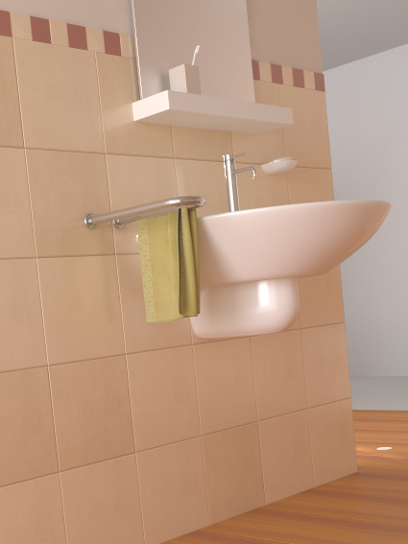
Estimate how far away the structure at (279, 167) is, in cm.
269.8
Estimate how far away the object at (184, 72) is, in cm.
236.3
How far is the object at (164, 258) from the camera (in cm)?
216.4
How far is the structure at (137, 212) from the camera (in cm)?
212.1
